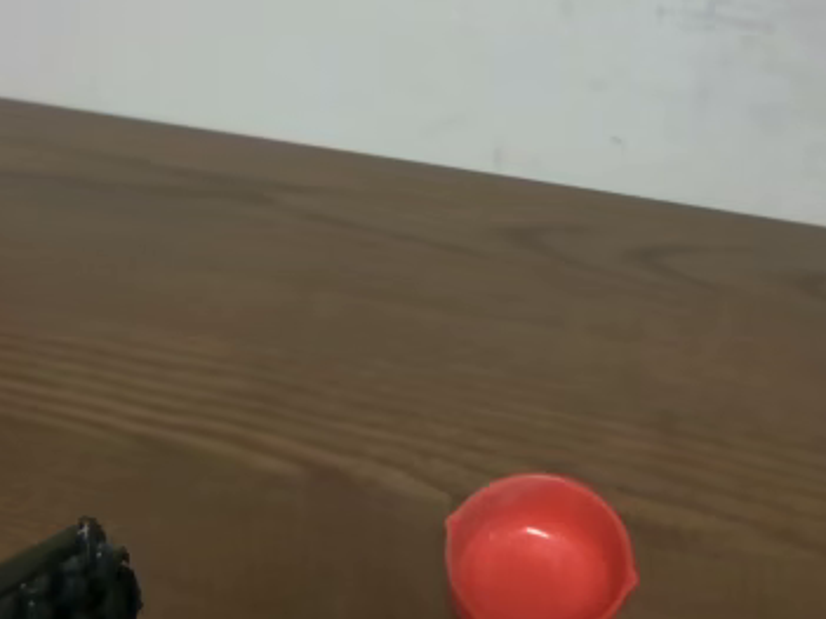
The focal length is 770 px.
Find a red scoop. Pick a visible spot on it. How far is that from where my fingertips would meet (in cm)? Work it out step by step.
Where the fingertips would meet: at (488, 579), depth: about 9.5 cm
Red scoop: at (540, 544), depth: about 30.1 cm
Ahead = object depth - fingertip depth = 30.1 - 9.5 = 20.6 cm
Right of the fingertips: about 1.8 cm
Down from the fingertips: about 5.9 cm
Distance = sqrt(ahead^2 + right^2 + down^2) = sqrt(20.6^2 + 1.8^2 + 5.9^2) = 21.5 cm
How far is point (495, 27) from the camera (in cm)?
56.5
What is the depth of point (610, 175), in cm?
61.4
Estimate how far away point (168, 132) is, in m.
0.602
